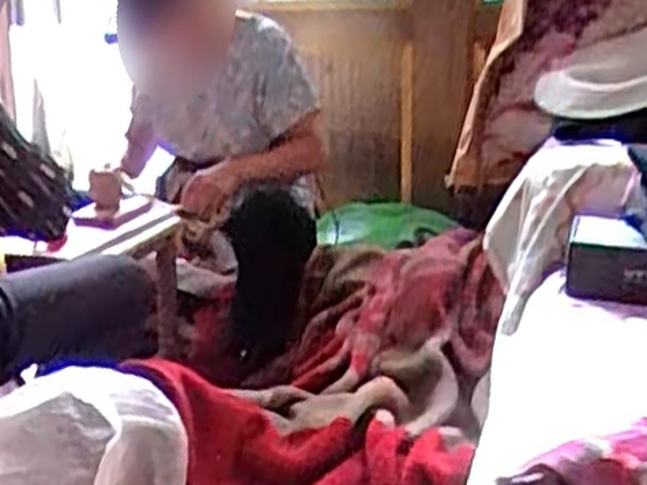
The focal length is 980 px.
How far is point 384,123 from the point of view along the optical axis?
1.936 meters

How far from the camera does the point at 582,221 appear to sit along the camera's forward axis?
129.1 centimetres

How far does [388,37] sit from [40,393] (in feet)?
2.542

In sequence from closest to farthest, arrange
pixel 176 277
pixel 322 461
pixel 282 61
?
pixel 322 461, pixel 282 61, pixel 176 277

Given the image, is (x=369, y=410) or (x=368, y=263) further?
(x=368, y=263)

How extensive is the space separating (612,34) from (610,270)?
29.1 cm

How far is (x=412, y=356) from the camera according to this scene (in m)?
1.578

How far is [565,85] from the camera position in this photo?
4.300 ft

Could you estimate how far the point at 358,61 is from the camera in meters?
1.653

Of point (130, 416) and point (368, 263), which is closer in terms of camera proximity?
point (130, 416)

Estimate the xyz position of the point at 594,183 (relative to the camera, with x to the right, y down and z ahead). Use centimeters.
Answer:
(36.4, -8.0, 133.5)

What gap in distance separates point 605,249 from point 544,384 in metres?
0.209

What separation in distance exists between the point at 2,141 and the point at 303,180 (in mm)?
1013

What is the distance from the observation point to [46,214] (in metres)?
0.970

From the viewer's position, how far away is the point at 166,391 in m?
1.201

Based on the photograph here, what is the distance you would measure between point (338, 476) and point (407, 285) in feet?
1.503

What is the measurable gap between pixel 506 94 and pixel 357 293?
0.443m

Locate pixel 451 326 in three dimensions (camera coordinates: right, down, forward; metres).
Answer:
(0.208, 0.136, 1.606)

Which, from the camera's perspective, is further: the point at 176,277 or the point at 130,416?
the point at 176,277

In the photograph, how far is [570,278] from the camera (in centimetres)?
127.6

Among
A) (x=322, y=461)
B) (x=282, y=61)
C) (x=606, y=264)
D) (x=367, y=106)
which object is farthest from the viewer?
(x=367, y=106)

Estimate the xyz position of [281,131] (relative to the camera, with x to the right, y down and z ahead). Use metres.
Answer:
(-0.068, -0.179, 1.571)

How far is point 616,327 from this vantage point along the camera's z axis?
1.248m
